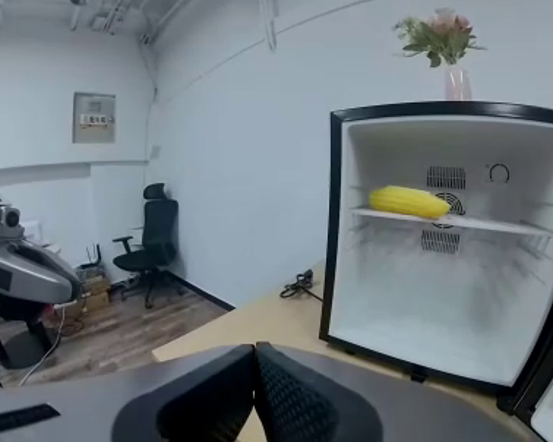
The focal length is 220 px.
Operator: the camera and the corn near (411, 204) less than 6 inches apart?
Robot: nope
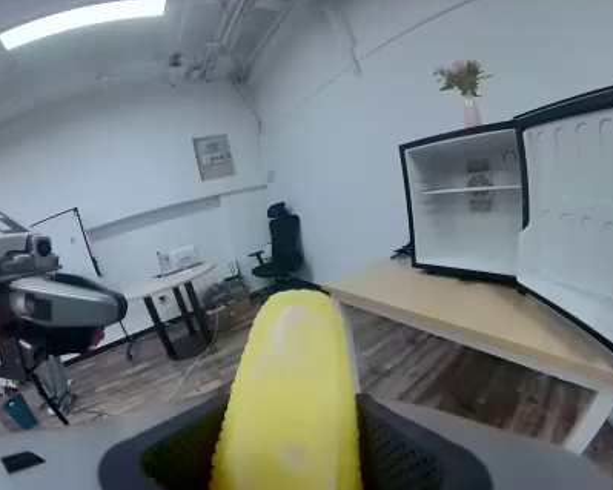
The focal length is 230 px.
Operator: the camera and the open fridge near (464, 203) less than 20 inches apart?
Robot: nope
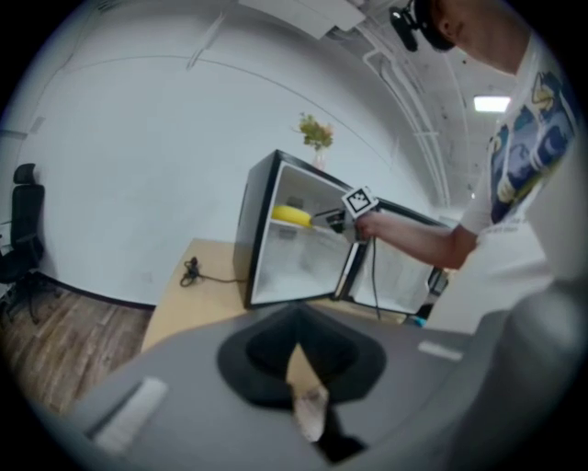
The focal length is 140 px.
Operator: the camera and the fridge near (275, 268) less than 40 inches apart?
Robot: yep
